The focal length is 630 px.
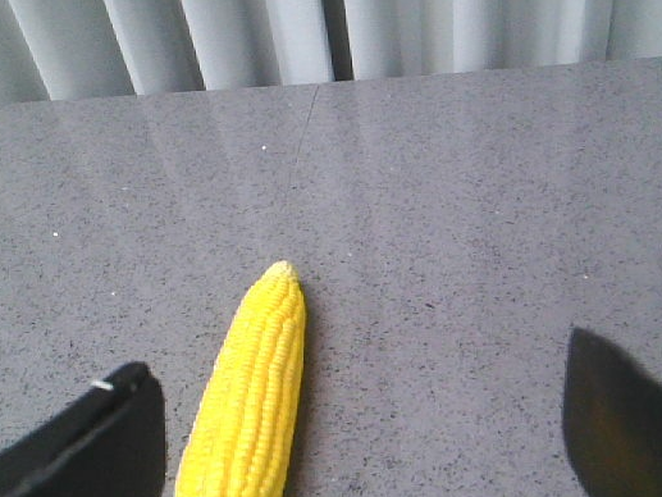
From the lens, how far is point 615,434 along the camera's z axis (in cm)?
9.7

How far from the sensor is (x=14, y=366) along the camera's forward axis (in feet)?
1.394

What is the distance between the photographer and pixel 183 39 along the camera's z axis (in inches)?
28.98

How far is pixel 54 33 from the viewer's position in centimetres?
72.7

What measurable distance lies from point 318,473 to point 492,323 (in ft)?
0.470

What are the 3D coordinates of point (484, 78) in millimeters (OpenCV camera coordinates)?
(164, -181, 662)

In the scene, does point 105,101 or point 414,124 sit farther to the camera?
point 105,101

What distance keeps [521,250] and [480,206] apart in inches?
2.37

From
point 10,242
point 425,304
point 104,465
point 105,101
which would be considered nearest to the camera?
point 104,465

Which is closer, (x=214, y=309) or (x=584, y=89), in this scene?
(x=214, y=309)

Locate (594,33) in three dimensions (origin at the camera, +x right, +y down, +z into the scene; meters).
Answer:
(0.276, -0.225, 0.649)

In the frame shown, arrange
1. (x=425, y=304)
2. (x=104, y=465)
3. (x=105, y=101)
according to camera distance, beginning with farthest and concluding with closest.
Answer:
1. (x=105, y=101)
2. (x=425, y=304)
3. (x=104, y=465)

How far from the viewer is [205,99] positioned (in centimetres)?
71.6

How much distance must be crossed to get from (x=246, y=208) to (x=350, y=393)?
218mm

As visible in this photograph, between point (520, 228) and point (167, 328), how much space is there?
262 millimetres

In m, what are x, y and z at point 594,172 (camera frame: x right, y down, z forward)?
(0.215, -0.062, 0.506)

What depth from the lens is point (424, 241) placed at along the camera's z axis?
1.540ft

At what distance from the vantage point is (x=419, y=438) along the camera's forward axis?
1.121 feet

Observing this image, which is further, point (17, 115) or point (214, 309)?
point (17, 115)

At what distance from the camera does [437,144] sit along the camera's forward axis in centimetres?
57.3

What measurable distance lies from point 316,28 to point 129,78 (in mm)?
249

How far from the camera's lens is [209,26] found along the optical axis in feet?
2.293

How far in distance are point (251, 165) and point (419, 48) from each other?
25.1cm
